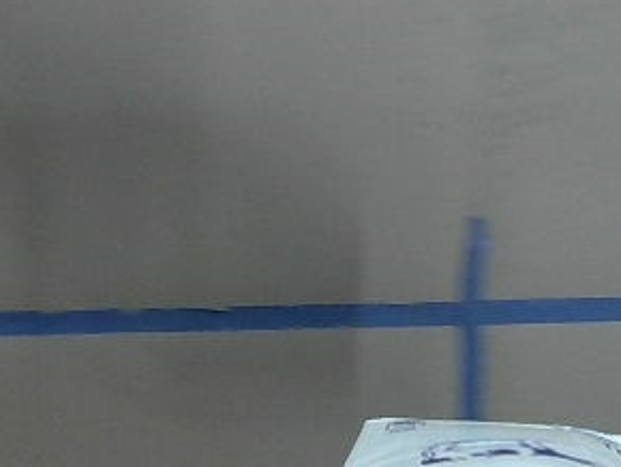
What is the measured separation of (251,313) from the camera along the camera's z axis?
399mm

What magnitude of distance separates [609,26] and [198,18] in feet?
0.54

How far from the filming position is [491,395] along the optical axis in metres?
0.39

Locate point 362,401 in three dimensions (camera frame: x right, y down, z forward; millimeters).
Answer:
(21, 67, 396)

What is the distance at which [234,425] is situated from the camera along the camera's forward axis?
1.313ft

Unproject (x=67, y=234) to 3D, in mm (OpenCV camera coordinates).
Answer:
(-95, 0, 405)

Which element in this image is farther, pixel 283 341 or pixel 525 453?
pixel 283 341

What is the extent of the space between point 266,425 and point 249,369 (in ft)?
0.08

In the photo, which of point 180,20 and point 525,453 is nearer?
point 525,453

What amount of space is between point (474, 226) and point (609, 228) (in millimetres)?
54

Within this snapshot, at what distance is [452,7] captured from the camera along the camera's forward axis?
0.39m

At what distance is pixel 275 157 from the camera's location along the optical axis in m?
0.40

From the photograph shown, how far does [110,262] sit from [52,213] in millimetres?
30

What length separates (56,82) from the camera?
404 mm

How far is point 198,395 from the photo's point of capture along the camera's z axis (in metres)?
0.40

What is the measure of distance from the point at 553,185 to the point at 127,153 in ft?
0.56

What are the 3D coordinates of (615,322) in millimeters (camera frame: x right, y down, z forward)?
(122, 36, 388)

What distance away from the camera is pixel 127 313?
0.40m

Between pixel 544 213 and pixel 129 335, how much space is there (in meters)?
0.17

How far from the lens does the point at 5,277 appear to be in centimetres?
40.7

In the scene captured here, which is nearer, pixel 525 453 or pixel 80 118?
pixel 525 453
